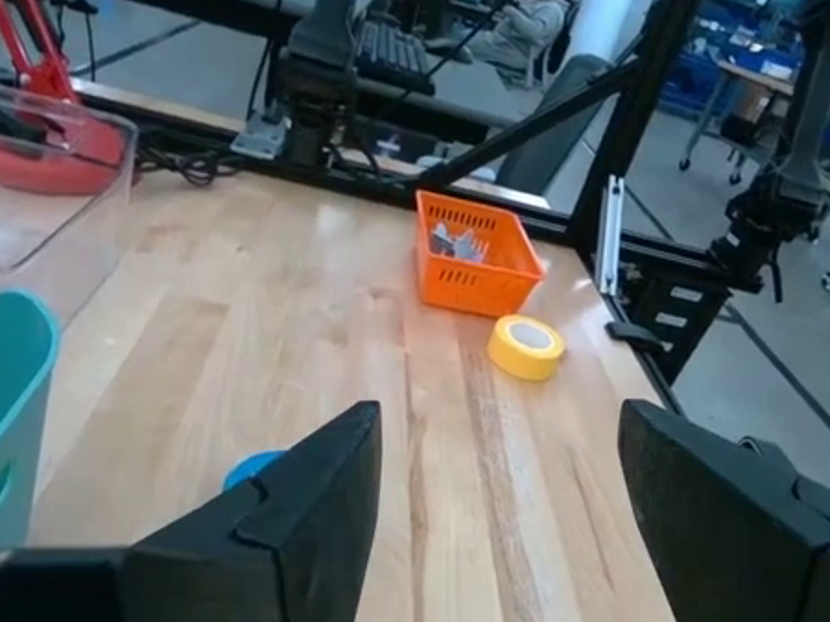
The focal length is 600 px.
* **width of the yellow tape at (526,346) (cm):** 5.7
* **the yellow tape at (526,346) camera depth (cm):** 48.4
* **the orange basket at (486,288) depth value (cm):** 53.5
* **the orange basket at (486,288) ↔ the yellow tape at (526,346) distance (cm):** 7.6
